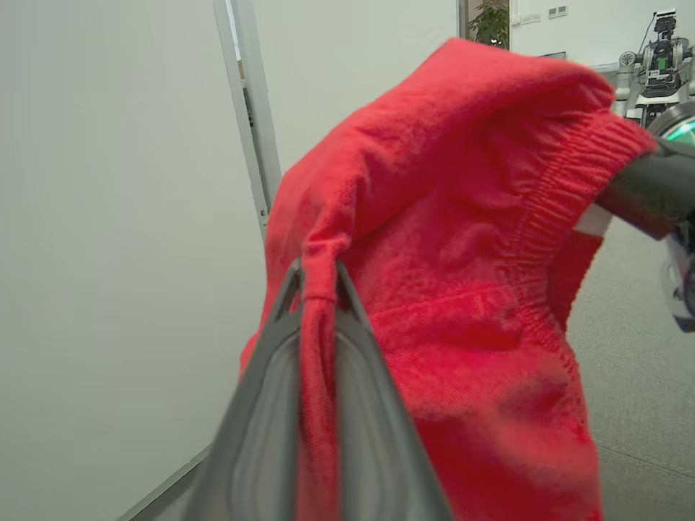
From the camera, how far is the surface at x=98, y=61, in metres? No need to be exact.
The camera is 0.45 m from the surface at x=98, y=61.
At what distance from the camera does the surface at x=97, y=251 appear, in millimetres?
About 492 mm.
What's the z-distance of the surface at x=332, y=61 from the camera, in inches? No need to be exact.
Somewhere near 32 in.
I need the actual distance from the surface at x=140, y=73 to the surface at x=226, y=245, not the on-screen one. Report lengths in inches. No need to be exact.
Somewhere around 13 in.
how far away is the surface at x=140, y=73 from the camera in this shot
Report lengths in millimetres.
The surface at x=140, y=73 sits about 500 mm away.
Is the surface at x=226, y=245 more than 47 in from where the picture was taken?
No
